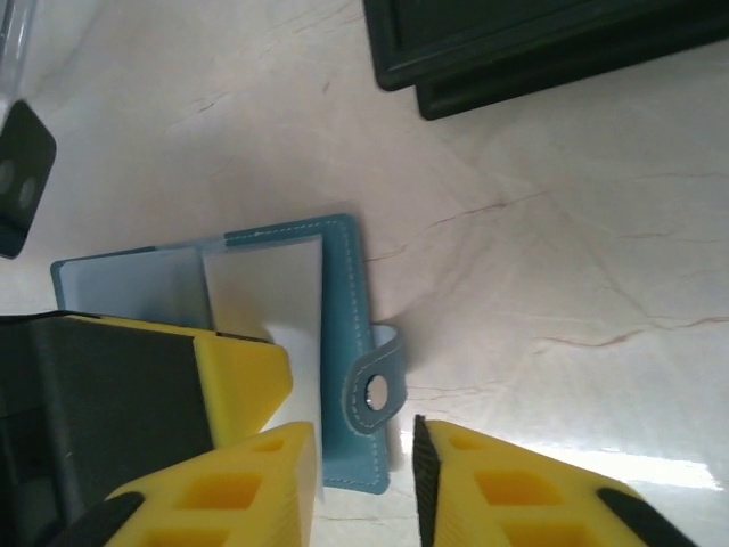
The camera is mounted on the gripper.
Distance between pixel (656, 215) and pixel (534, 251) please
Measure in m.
0.034 meters
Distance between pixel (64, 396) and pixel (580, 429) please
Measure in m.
0.145 meters
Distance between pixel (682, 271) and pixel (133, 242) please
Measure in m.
0.218 meters
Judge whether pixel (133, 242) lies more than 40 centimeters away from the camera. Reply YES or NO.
NO
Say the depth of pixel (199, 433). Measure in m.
0.112 meters
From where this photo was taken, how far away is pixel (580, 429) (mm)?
142 millimeters
